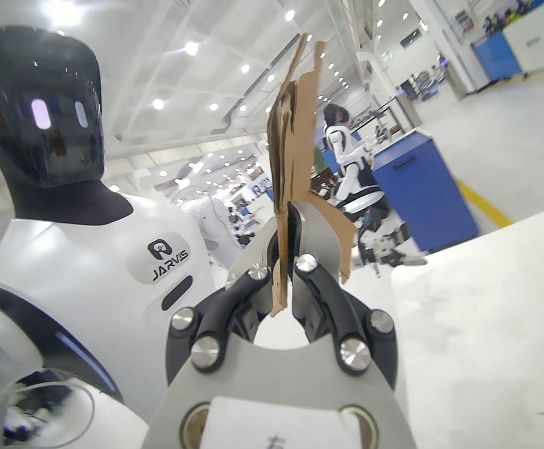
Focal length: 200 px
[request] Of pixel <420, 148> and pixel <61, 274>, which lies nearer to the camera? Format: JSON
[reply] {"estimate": "pixel <61, 274>"}
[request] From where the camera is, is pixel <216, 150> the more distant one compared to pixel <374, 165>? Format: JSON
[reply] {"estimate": true}
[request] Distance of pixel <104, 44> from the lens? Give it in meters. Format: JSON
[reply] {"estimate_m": 2.62}
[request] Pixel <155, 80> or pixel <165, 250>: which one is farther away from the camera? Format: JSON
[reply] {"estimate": "pixel <155, 80>"}
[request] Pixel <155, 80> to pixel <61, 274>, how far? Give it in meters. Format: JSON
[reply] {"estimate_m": 4.72}
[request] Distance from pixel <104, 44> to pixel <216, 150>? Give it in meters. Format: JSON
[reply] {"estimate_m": 3.42}
